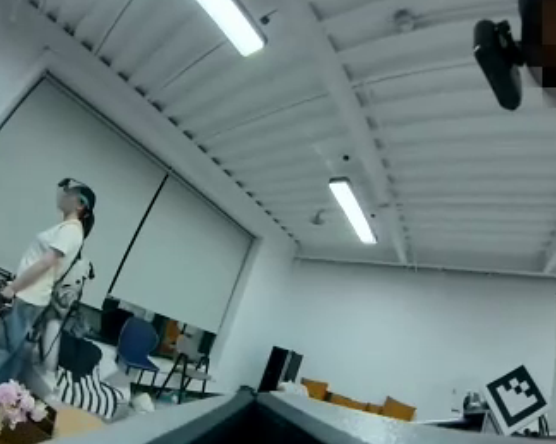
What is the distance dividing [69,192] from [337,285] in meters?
4.027

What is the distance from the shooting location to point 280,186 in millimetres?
3466

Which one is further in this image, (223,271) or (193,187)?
(223,271)

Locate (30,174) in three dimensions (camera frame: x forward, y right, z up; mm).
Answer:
(1871, -2348, 564)

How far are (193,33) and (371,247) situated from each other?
3772 millimetres

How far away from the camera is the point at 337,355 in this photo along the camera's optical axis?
11.951 ft

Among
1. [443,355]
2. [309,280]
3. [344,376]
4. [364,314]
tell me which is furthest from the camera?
[309,280]

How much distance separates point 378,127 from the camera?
2196mm

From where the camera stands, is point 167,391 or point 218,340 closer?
point 167,391

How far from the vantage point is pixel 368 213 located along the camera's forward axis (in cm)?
333.9

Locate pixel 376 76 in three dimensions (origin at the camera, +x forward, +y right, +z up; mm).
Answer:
(1789, 729, 1088)

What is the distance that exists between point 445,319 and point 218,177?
3793mm

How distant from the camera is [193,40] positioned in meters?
1.910

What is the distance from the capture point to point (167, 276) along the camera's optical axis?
3.036m

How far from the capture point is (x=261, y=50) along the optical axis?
188.5 centimetres

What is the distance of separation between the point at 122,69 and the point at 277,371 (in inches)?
171.54

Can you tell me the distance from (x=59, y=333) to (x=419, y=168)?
3.317 meters

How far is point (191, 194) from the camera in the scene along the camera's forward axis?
3.440m

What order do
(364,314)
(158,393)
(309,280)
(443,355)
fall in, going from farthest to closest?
(309,280) → (364,314) → (443,355) → (158,393)

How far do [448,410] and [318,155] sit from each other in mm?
3556

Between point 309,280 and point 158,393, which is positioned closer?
point 158,393

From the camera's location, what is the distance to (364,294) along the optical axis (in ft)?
13.254

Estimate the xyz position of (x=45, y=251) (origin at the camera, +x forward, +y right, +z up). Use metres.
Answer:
(1.216, -1.413, -0.128)
